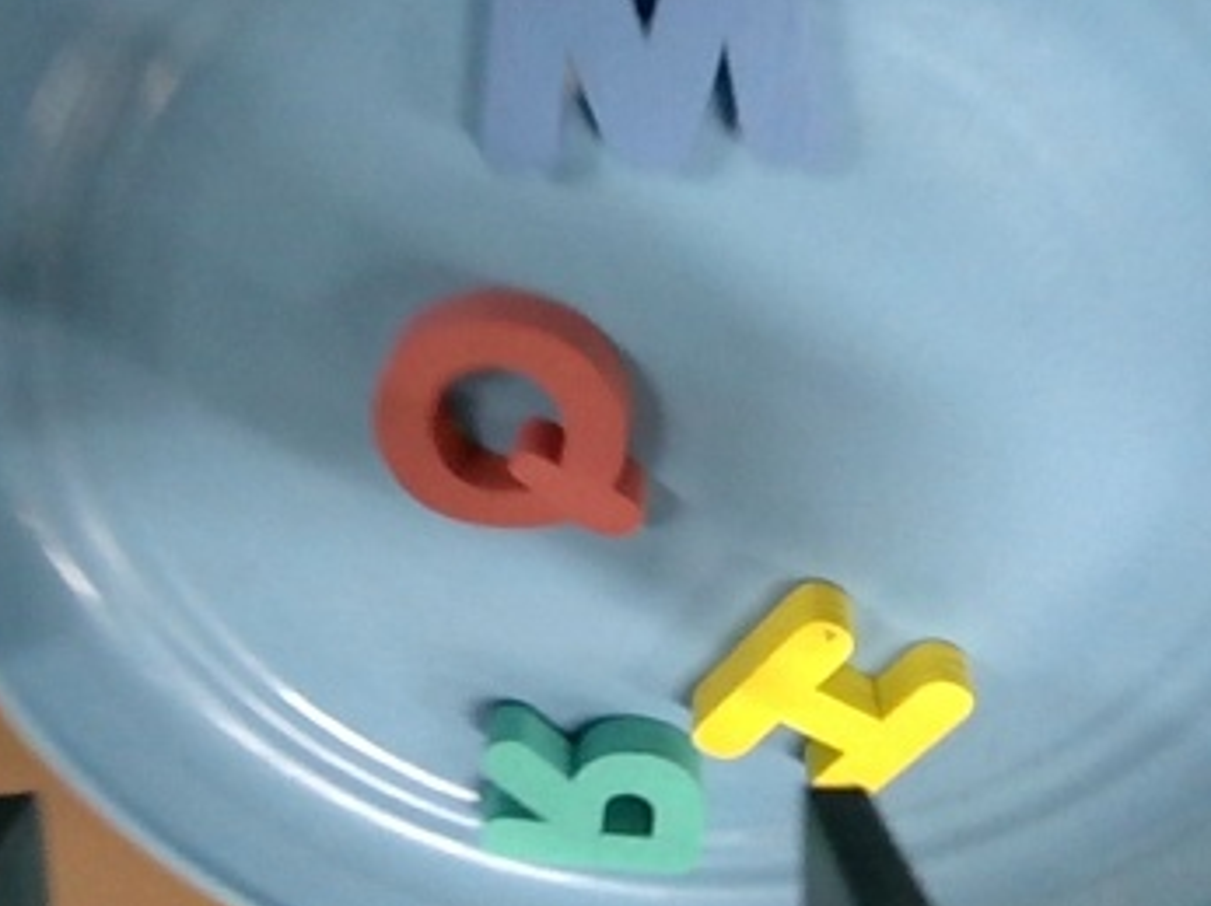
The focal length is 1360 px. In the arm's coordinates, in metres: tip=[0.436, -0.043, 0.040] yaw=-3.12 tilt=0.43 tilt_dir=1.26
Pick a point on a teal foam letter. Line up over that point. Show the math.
Teal foam letter: at (596, 792)
Spot straight below the gripper: (472, 616)
Gap right in the picture ≈ 0.018 m
Gap up in the picture ≈ -0.027 m
Picture right, in the arm's axes = (cos(yaw), sin(yaw)) = (cos(-3.12), sin(-3.12)) = (-1.000, -0.022)
Picture up, in the arm's axes = (-sin(yaw), cos(yaw)) = (0.022, -1.000)
Move = gap right * picture right + gap up * picture up = 0.018 * (-1.000, -0.022) + (-0.027) * (0.022, -1.000) = (-0.019, 0.027) m
Target = tip + move = (0.436, -0.043) + (-0.019, 0.027) = (0.417, -0.016) m
Distance to move = sqrt((-0.019)^2 + 0.027^2) = 0.033 m
Lined up before moving (within 0.02 m)? 0.033 >= 0.02, so no
